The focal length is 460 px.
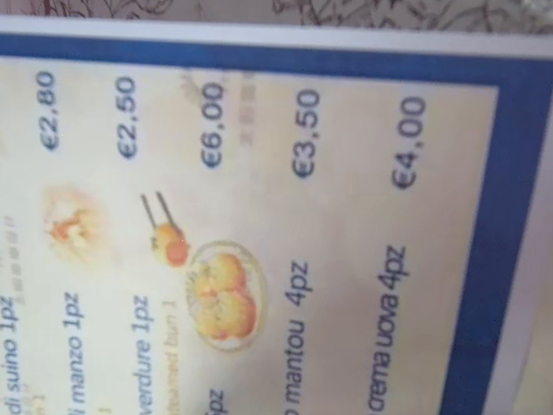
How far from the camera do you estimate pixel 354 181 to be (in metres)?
0.082

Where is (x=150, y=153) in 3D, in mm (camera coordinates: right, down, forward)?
(-24, -9, 93)

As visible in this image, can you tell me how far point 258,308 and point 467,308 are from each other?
40 millimetres

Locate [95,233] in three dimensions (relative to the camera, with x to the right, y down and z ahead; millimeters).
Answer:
(-38, 6, 100)

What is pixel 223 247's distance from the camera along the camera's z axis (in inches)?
3.62

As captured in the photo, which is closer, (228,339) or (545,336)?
(545,336)

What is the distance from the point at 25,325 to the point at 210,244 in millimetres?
52

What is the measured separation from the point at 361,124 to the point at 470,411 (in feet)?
0.176

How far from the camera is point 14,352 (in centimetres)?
11.2

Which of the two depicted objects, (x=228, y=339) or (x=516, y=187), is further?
(x=228, y=339)

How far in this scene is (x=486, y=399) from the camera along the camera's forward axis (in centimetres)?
8.1

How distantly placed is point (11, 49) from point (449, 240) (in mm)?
89

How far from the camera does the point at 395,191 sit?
3.14 inches

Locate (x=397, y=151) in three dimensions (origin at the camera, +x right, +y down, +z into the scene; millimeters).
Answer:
(21, -8, 79)

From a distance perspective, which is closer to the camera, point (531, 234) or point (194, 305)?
point (531, 234)

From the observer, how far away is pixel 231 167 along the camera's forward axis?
88mm

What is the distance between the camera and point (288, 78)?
0.083m

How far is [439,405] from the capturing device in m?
0.084

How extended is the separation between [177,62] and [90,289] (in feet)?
0.162

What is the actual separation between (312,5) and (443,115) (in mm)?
43

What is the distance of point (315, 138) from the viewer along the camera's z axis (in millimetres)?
83
